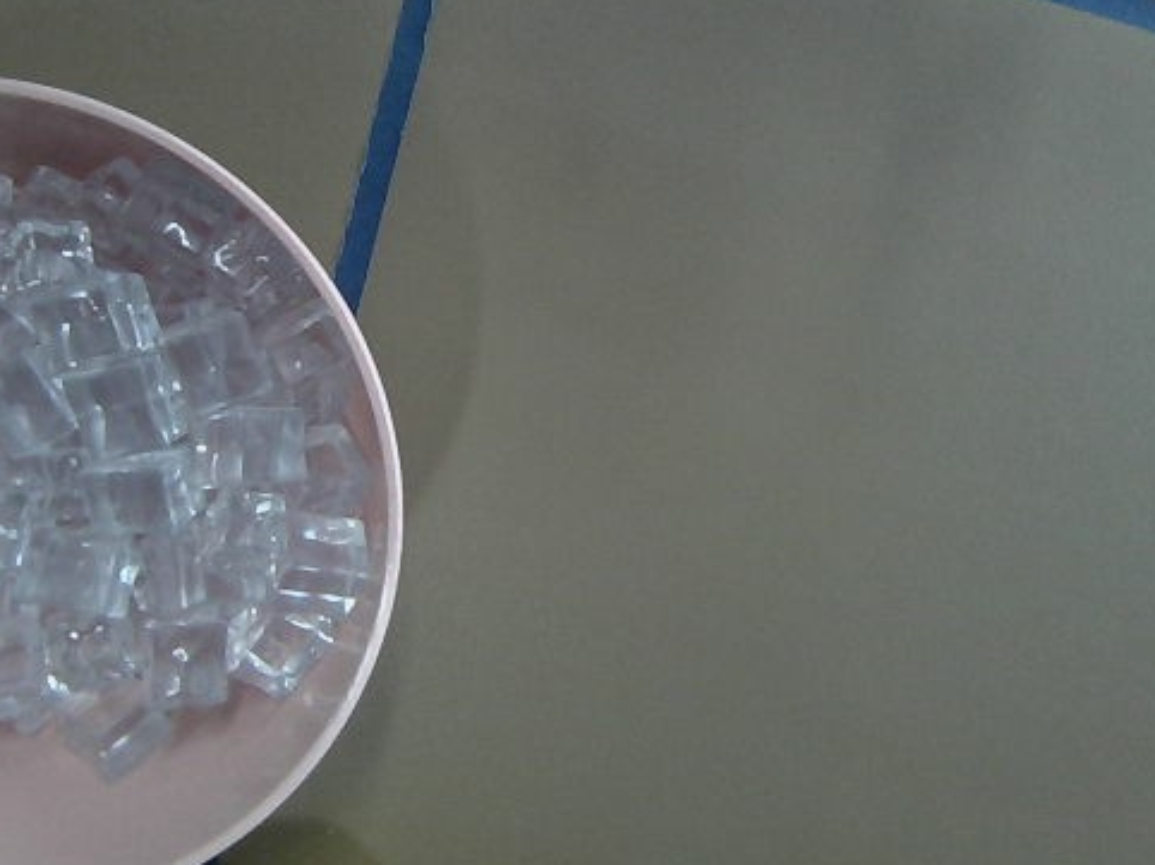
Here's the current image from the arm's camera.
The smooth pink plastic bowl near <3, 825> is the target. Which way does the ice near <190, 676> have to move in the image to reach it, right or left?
left
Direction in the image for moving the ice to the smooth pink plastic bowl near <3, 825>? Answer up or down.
down
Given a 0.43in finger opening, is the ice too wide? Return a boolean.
true
